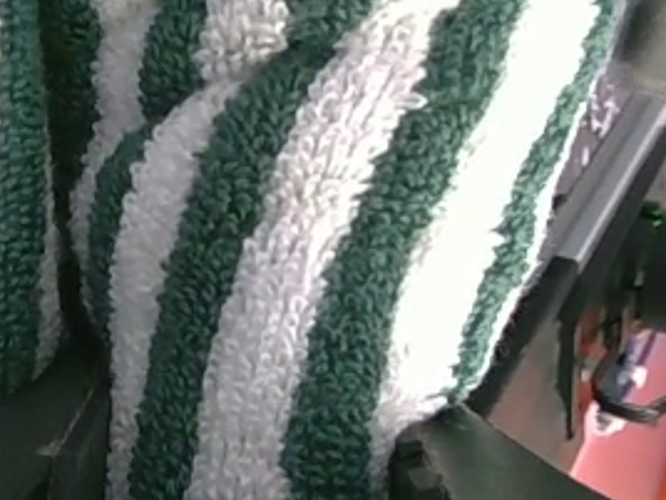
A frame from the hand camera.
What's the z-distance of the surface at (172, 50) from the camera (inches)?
4.4 in
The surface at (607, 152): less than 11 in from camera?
nope
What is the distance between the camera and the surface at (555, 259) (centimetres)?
44.0 cm
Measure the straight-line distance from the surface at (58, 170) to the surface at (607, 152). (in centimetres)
40.2 cm
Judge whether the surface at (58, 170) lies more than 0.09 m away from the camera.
yep
